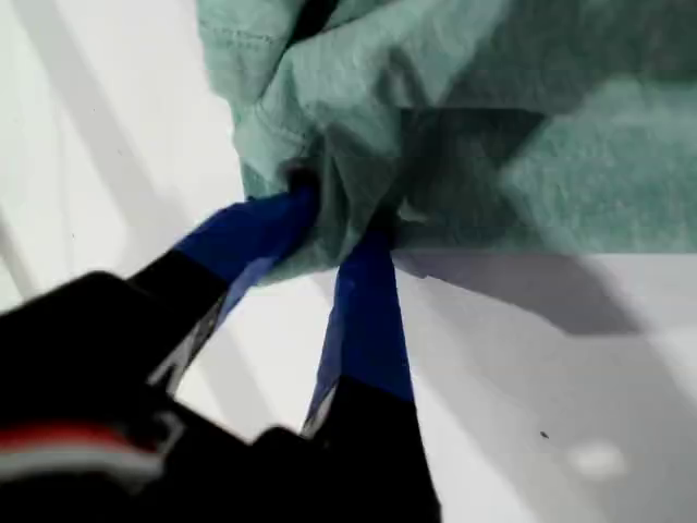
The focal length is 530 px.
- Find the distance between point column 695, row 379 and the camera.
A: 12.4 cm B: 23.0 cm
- A
